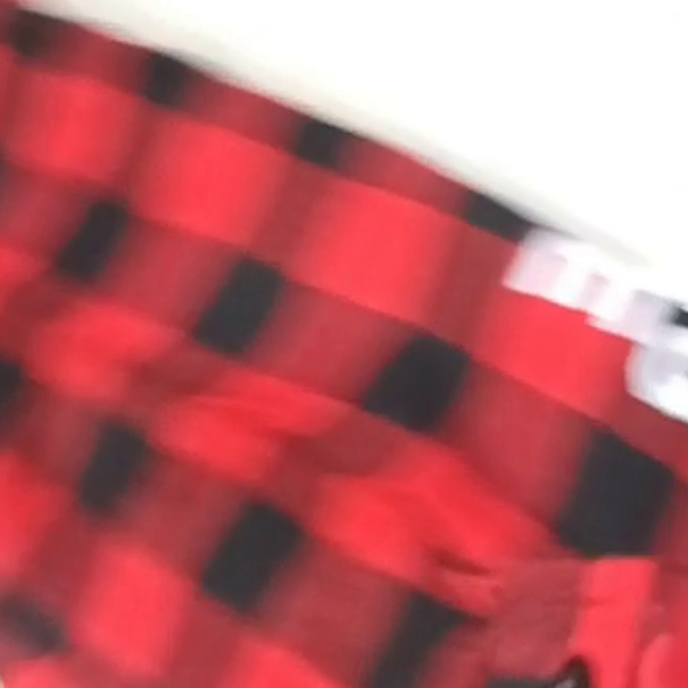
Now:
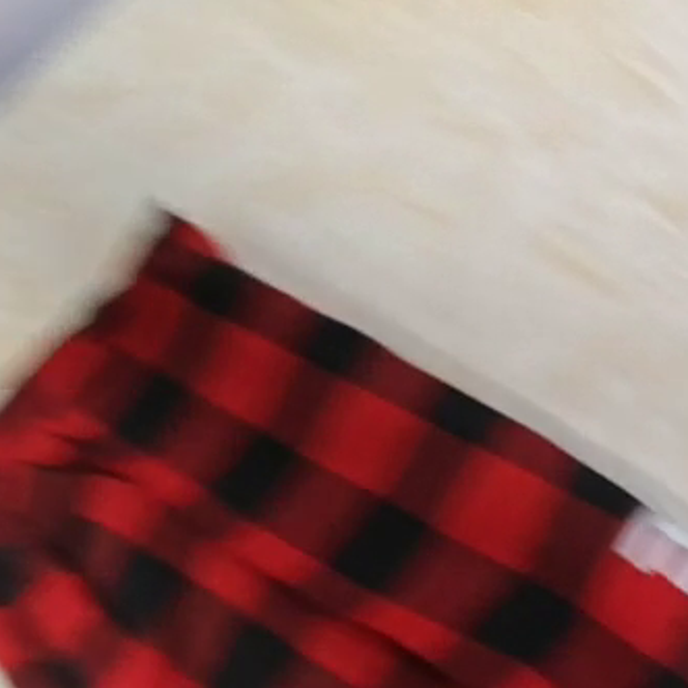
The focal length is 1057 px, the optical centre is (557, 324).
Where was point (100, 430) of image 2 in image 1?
out of view
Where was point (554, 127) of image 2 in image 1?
out of view
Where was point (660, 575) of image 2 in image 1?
[573, 309]
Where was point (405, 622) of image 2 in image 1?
[276, 394]
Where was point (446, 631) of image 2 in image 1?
[323, 400]
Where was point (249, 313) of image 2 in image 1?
[85, 55]
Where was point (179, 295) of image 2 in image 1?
[10, 48]
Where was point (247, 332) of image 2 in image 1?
[84, 77]
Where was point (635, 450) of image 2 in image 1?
[544, 164]
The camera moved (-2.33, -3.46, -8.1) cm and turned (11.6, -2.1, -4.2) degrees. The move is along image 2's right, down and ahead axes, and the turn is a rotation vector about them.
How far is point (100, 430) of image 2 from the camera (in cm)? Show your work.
In image 1: out of view, so can't triangulate
Depth by eye ≈ 51.6 cm
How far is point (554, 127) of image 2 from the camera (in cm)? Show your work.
In image 1: out of view, so can't triangulate
Depth by eye ≈ 56.7 cm
